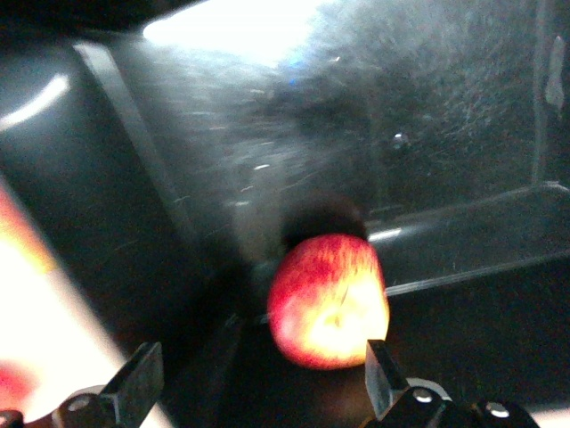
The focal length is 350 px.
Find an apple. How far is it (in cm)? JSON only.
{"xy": [327, 302], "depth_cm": 19.3}
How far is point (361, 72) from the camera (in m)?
0.189
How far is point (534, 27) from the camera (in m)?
0.176
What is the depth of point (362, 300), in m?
0.193
